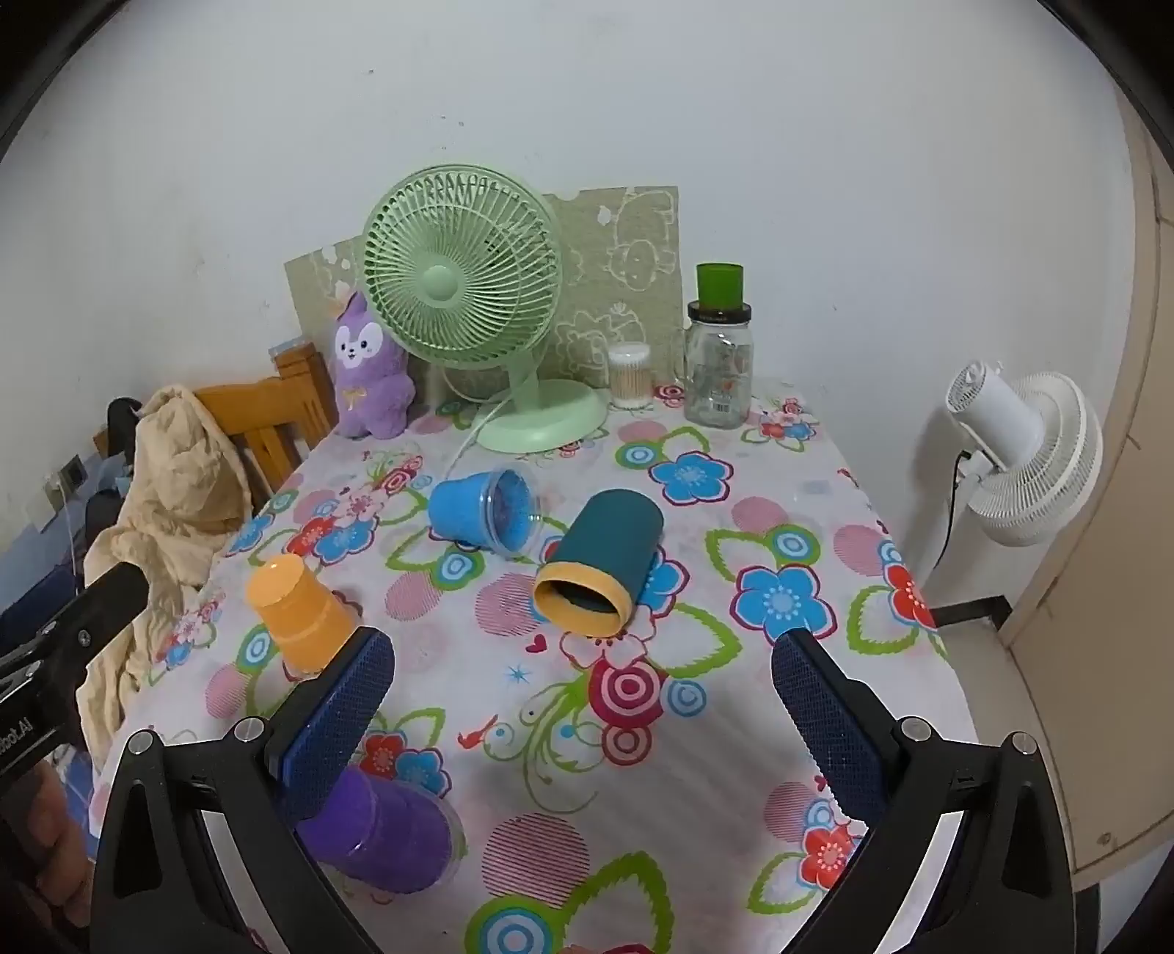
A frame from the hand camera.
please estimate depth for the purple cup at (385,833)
14.5 centimetres
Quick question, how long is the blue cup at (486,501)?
9.8 centimetres
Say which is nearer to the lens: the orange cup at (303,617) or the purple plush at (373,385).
The orange cup
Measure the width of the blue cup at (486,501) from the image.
6.4 centimetres
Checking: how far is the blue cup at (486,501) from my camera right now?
34.7 centimetres
